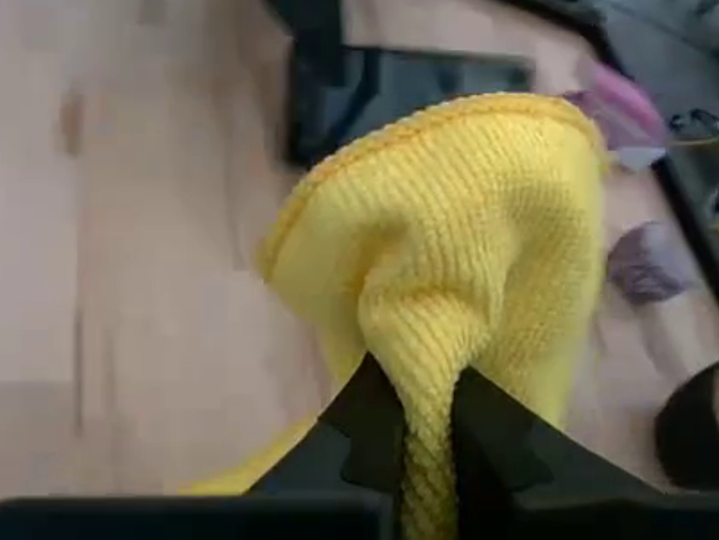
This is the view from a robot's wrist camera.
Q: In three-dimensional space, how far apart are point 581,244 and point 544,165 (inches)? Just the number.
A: 0.6
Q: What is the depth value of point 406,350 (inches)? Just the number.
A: 3.3
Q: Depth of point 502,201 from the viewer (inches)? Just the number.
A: 3.6
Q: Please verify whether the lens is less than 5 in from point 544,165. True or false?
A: True
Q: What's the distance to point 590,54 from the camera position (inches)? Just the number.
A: 26.4
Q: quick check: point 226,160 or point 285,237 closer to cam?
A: point 285,237
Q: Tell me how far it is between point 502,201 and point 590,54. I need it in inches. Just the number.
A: 26.4
